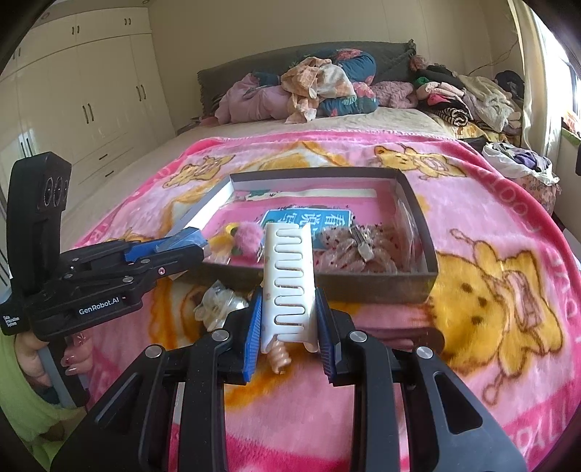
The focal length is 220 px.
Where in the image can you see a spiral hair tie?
(280, 358)

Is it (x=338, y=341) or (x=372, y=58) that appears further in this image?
(x=372, y=58)

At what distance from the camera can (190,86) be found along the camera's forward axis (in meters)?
2.057

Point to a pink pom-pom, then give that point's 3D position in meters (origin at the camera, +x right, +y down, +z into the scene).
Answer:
[249,238], at (-0.043, 0.000, 0.241)

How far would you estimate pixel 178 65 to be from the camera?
1868 millimetres

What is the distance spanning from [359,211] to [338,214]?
3.2 centimetres

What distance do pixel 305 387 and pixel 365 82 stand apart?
1495mm

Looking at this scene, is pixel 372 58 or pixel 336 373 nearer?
pixel 336 373

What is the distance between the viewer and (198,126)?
1.753m

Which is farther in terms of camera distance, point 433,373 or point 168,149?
point 168,149

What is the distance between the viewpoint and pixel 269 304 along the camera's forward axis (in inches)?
4.15

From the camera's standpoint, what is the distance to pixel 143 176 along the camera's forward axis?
802 mm

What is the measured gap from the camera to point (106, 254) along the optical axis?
14.2 centimetres

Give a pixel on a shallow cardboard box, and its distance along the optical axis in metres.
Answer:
[427, 259], 0.173 metres

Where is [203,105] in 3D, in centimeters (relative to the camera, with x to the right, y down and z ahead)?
(-94.2, -146.6, 200.6)

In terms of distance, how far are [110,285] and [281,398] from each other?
14.3cm

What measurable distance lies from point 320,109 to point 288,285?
1195 millimetres

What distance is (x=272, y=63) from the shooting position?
5.222 feet

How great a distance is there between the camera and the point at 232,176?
401mm

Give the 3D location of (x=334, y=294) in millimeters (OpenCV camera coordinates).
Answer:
(40, 48, 187)
